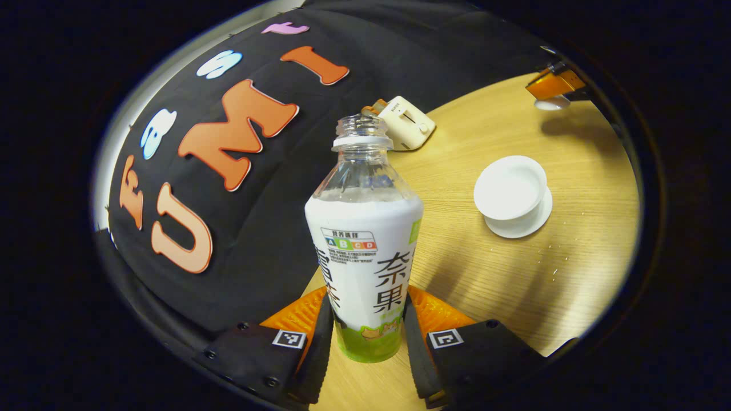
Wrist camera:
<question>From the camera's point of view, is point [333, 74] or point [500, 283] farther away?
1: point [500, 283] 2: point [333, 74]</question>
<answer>2</answer>
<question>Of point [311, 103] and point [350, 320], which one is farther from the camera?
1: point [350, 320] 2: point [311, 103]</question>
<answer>2</answer>
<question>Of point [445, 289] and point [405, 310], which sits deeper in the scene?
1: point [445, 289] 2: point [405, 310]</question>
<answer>1</answer>
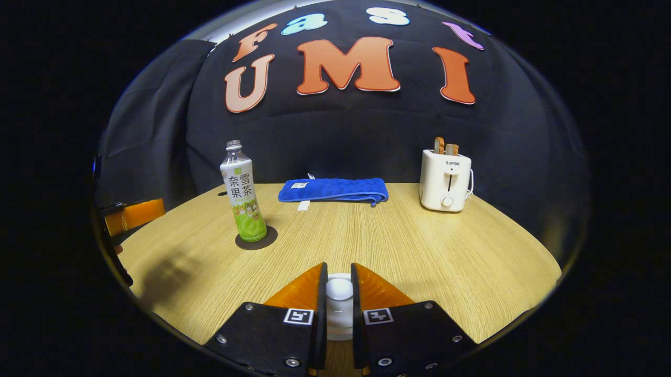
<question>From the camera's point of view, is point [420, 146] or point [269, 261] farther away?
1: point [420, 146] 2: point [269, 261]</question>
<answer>1</answer>
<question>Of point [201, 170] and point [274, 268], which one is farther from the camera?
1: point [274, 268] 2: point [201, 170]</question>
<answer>2</answer>
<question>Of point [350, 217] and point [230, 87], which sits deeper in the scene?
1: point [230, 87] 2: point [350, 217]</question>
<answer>1</answer>
